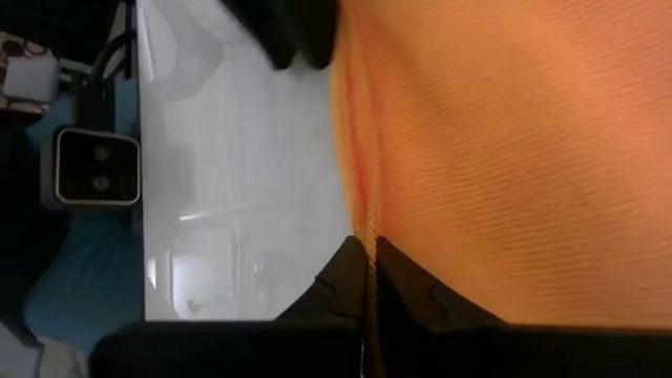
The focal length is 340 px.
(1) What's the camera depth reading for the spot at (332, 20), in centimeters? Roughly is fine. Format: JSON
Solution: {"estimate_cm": 13}
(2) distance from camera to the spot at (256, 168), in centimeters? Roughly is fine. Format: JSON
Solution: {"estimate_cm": 17}
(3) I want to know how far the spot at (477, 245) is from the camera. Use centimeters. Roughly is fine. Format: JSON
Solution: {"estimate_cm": 11}
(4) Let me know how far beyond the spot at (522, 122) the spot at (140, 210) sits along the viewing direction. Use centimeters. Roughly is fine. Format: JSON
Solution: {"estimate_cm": 12}
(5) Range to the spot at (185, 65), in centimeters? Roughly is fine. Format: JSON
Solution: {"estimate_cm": 21}
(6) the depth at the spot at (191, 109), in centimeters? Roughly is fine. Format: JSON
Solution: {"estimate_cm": 20}
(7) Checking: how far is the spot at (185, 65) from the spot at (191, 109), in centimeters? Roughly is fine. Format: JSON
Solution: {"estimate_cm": 3}
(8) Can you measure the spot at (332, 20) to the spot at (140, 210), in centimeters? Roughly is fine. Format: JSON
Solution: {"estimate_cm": 18}
